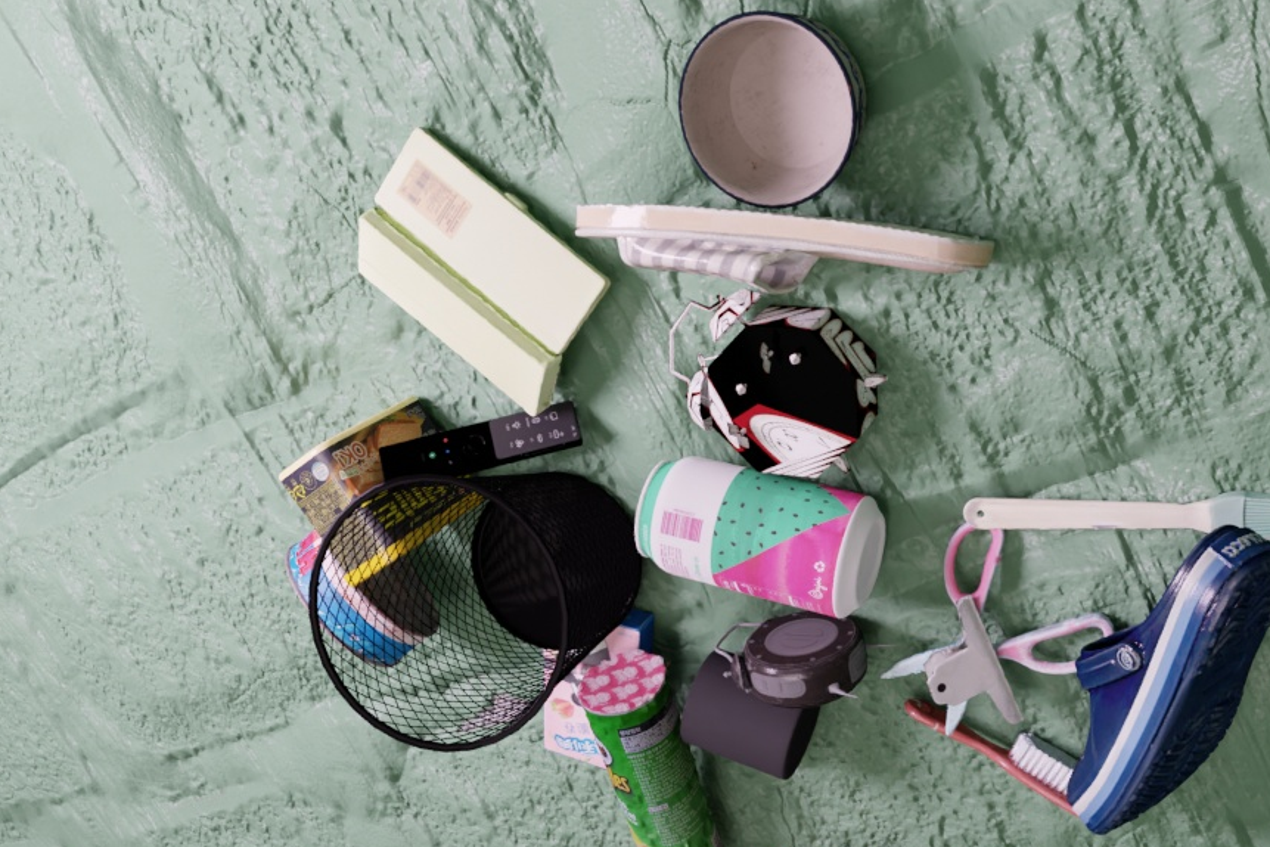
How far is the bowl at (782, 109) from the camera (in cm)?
83.7
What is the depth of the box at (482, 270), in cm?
98.7
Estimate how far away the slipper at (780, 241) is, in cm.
86.0
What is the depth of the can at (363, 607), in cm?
111.6
